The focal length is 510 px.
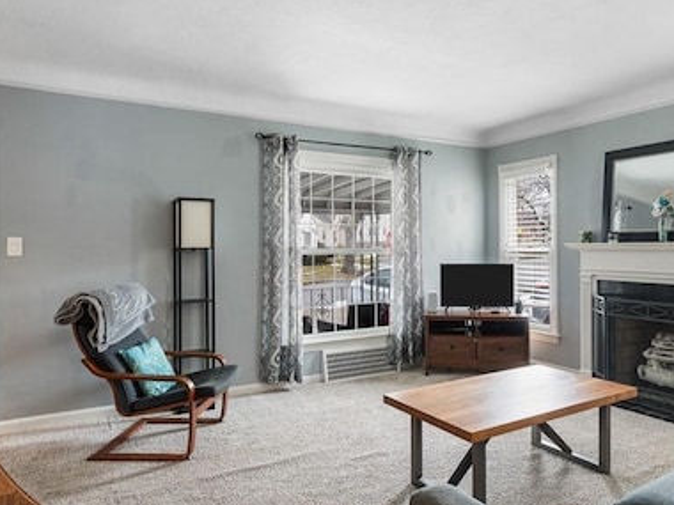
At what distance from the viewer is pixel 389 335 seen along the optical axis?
496 centimetres

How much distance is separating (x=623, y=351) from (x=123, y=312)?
147 inches

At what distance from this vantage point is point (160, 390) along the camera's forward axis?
3235 millimetres

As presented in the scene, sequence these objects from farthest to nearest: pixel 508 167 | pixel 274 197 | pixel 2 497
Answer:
1. pixel 508 167
2. pixel 274 197
3. pixel 2 497

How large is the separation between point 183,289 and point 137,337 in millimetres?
654

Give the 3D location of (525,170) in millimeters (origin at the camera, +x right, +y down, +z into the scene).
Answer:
(1923, -829, 5088)

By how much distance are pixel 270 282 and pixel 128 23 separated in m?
2.19

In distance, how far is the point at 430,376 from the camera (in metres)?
4.77

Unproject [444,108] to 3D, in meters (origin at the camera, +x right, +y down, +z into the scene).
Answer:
(0.99, -1.32, 4.64)

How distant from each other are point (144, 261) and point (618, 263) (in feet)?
12.2

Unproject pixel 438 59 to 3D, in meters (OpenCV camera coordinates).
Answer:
(0.69, -1.30, 3.41)

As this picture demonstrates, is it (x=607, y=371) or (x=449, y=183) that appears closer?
(x=607, y=371)

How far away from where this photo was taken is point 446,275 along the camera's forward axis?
16.3ft

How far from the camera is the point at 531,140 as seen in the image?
5.01 m

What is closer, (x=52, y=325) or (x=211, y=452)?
(x=211, y=452)

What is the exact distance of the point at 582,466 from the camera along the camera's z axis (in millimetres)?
2767

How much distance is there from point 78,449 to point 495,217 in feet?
14.0

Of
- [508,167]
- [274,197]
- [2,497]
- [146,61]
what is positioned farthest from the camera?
[508,167]

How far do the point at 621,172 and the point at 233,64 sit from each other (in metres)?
3.19

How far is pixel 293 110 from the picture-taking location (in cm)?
446

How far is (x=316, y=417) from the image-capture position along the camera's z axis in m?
3.72

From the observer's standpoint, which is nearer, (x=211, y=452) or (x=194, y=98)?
(x=211, y=452)

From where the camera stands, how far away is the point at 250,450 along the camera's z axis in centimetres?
313
